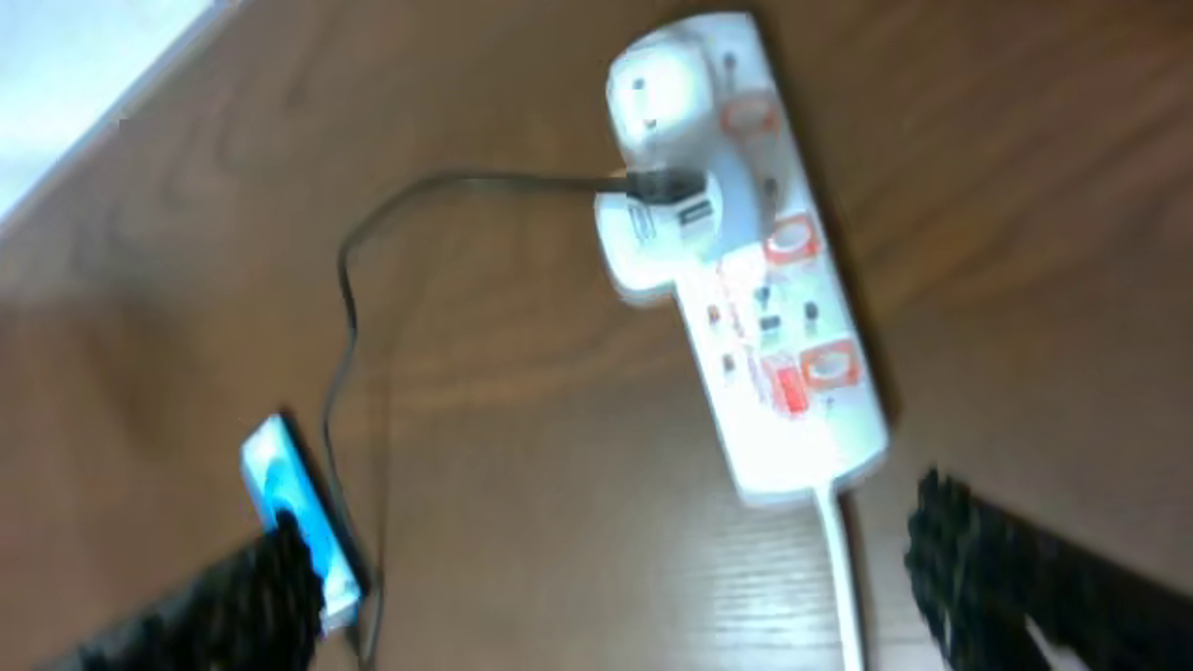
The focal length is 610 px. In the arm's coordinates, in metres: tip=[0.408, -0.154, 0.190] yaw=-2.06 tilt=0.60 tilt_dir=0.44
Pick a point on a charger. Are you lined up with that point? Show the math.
Charger: pixel (737, 202)
Spot straight below the gripper: (801, 388)
Gap right in the image ≈ -0.018 m
Gap up in the image ≈ 0.073 m
Image right, in the arm's axes = (cos(yaw), sin(yaw)) = (cos(-2.06), sin(-2.06)) = (-0.470, -0.883)
Image up, in the arm's axes = (-sin(yaw), cos(yaw)) = (0.883, -0.470)
Move = gap right × image right + gap up × image up = -0.018 × (-0.470, -0.883) + 0.073 × (0.883, -0.470) = (0.073, -0.018) m
Target = tip + move = (0.408, -0.154) + (0.073, -0.018) = (0.481, -0.172) m
Distance to move = √(0.073² + (-0.018)²) = 0.075 m
Lined up (within 0.02 m)? 0.075 ≥ 0.02, so no
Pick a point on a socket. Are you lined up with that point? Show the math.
Socket: pixel (763, 297)
Spot straight below the gripper: (801, 388)
Gap right in the image ≈ -0.016 m
Gap up in the image ≈ 0.038 m
Image right, in the arm's axes = (cos(yaw), sin(yaw)) = (cos(-2.06), sin(-2.06)) = (-0.470, -0.883)
Image up, in the arm's axes = (-sin(yaw), cos(yaw)) = (0.883, -0.470)
Move = gap right × image right + gap up × image up = -0.016 × (-0.470, -0.883) + 0.038 × (0.883, -0.470) = (0.041, -0.004) m
Target = tip + move = (0.408, -0.154) + (0.041, -0.004) = (0.449, -0.158) m
Distance to move = √(0.041² + (-0.004)²) = 0.041 m
Lined up (within 0.02 m)? 0.041 ≥ 0.02, so no
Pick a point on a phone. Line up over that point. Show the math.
Phone: pixel (291, 487)
Spot straight below the gripper: (801, 388)
Gap right in the image ≈ -0.379 m
Gap up in the image ≈ -0.116 m
Image right, in the arm's axes = (cos(yaw), sin(yaw)) = (cos(-2.06), sin(-2.06)) = (-0.470, -0.883)
Image up, in the arm's axes = (-sin(yaw), cos(yaw)) = (0.883, -0.470)
Move = gap right × image right + gap up × image up = -0.379 × (-0.470, -0.883) + (-0.116) × (0.883, -0.470) = (0.076, 0.389) m
Target = tip + move = (0.408, -0.154) + (0.076, 0.389) = (0.484, 0.235) m
Distance to move = √(0.076² + 0.389²) = 0.396 m
Already lined up (within 0.02 m)? 0.396 ≥ 0.02, so no
